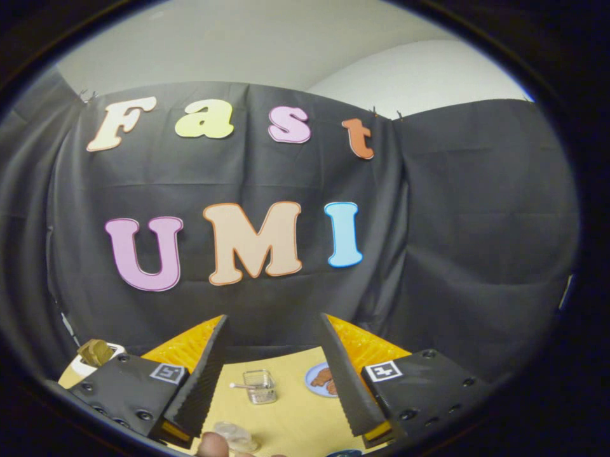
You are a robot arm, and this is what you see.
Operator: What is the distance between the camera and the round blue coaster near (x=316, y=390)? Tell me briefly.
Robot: It's 410 millimetres away.
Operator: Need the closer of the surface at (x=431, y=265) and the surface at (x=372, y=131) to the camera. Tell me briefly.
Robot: The surface at (x=431, y=265) is nearer.
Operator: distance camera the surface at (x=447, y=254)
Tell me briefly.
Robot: Around 1001 millimetres.
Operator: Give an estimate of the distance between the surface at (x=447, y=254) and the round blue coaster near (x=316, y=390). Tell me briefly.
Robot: roughly 1041 millimetres
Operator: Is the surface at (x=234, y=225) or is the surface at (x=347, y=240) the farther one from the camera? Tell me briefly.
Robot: The surface at (x=347, y=240) sits farther back.
